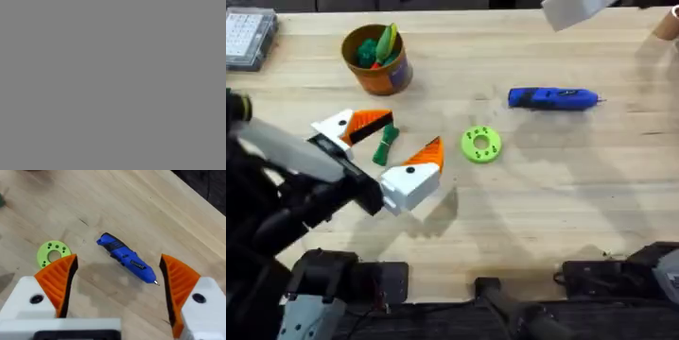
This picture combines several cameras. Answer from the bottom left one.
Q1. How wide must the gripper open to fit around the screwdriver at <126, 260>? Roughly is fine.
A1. 53 mm

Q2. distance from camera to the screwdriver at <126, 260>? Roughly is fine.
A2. 485 mm

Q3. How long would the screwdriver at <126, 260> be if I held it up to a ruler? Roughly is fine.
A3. 203 mm

